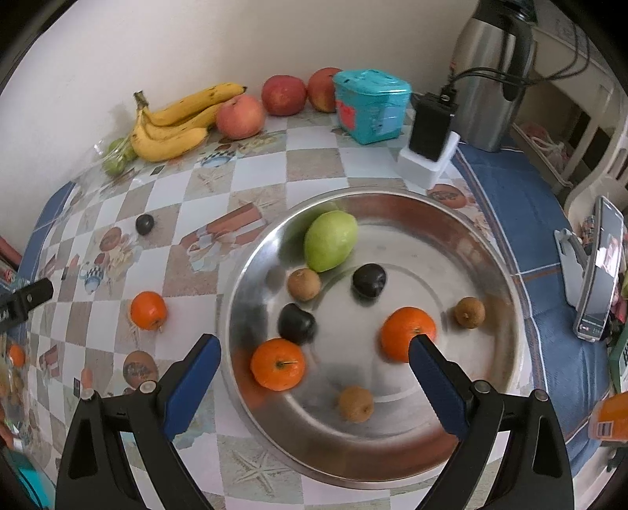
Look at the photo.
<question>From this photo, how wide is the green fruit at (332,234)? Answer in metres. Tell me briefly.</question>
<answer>The true width of the green fruit at (332,234) is 0.037 m.</answer>
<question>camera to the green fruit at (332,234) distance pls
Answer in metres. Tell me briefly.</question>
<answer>Looking through the camera, the green fruit at (332,234) is about 0.178 m away.</answer>
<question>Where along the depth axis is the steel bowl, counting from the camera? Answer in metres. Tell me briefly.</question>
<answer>Measured from the camera, the steel bowl is 0.197 m away.</answer>
